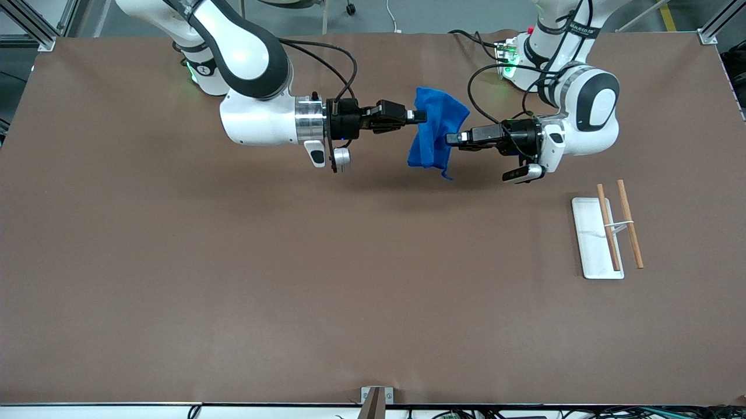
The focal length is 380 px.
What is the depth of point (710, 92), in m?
1.28
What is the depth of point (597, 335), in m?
1.01
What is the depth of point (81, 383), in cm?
99.4
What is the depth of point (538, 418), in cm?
95.5
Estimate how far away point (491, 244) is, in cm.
110.4
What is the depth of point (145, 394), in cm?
98.2
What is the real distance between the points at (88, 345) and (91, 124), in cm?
72.0
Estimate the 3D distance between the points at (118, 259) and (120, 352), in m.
0.27
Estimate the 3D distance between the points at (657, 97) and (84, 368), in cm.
191.0
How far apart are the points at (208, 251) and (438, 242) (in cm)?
67.4
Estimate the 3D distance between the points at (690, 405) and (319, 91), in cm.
136.4
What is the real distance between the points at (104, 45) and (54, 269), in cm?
82.7
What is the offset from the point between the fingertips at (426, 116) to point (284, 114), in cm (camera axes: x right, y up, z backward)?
-25.2, -1.1, 6.1
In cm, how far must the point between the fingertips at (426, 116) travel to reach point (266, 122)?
28.9
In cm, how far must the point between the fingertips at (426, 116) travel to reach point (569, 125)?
29.6
